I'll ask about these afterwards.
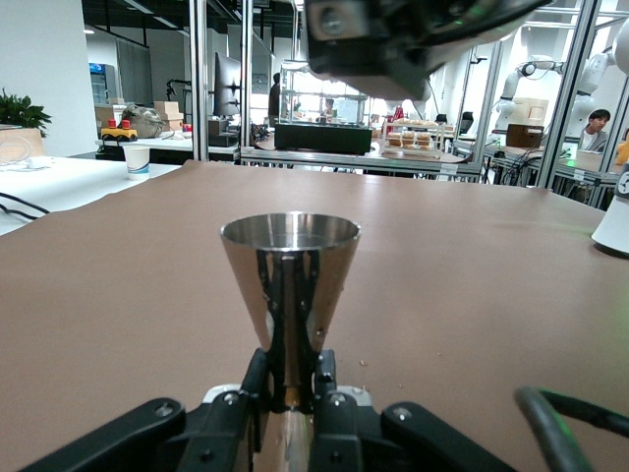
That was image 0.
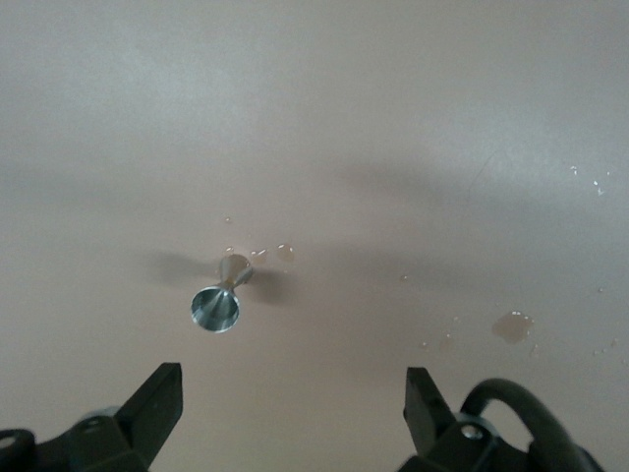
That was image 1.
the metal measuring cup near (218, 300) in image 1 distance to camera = 0.388m
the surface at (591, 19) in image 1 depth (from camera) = 0.415m
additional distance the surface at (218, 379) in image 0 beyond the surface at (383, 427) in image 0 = 0.178m
